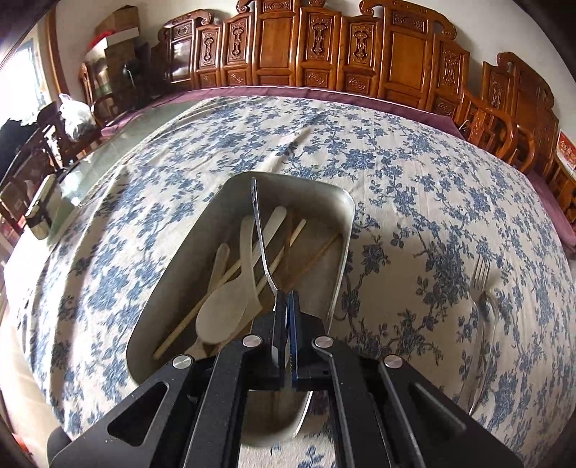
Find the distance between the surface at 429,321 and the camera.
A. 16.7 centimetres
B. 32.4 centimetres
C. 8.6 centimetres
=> A
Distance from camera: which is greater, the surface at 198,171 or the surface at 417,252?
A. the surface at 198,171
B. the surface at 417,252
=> A
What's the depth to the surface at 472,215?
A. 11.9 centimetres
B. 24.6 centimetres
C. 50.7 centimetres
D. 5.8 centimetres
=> B
